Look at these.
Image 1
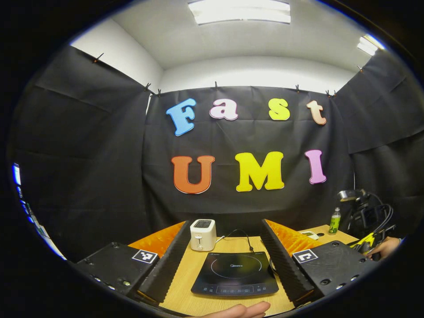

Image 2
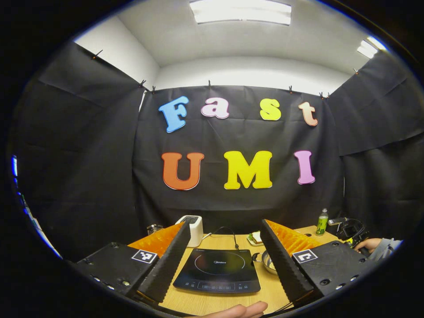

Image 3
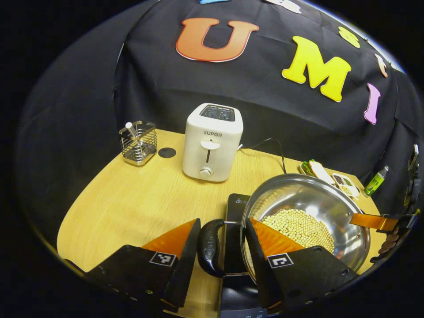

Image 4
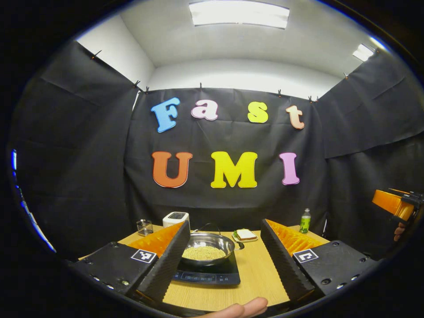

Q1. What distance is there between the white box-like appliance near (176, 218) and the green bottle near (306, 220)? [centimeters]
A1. Around 72.9cm.

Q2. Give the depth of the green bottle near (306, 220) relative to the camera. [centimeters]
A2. About 58.7cm.

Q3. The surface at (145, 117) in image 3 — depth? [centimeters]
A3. Close to 55.4cm.

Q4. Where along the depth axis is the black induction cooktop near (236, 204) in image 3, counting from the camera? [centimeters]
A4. The black induction cooktop near (236, 204) in image 3 sits about 24.1cm away.

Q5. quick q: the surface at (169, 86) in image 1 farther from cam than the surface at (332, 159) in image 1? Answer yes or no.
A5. yes

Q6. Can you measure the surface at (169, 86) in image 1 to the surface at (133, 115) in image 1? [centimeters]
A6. Roughly 133.9cm.

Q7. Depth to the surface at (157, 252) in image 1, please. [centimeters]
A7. The depth is 7.9cm.

